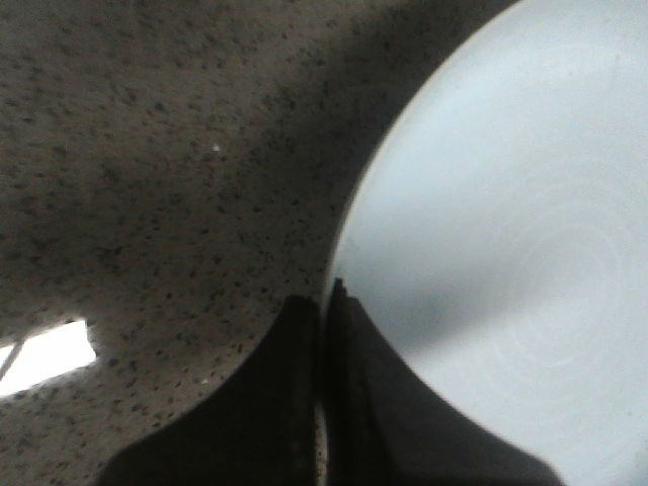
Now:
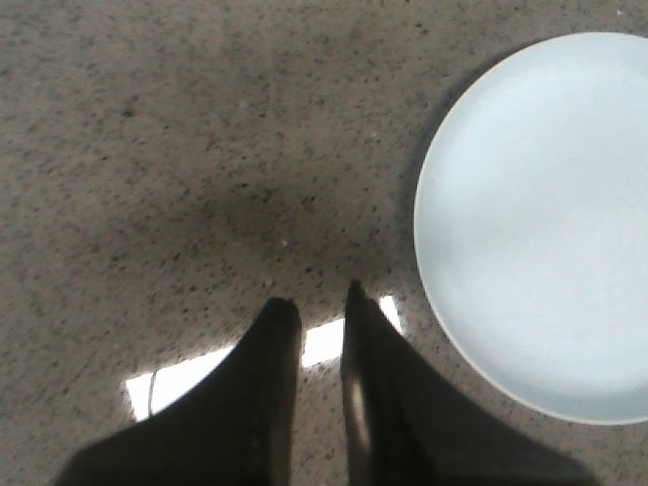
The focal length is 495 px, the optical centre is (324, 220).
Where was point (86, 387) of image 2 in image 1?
out of view
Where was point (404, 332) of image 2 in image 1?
hidden
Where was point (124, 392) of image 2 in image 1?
out of view
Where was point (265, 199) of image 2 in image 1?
[41, 253]
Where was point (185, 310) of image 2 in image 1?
out of view
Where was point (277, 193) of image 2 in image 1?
[62, 243]
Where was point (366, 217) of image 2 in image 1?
[207, 270]
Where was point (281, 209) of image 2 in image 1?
[70, 266]
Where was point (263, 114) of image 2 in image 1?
[30, 115]
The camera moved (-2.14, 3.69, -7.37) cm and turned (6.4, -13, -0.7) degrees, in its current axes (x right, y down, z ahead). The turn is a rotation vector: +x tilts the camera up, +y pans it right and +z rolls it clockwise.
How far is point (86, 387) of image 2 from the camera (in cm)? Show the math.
In image 1: out of view, so can't triangulate
Estimated depth ≈ 22.9 cm
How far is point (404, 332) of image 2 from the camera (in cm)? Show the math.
In image 1: hidden, so can't triangulate
Estimated depth ≈ 24.2 cm
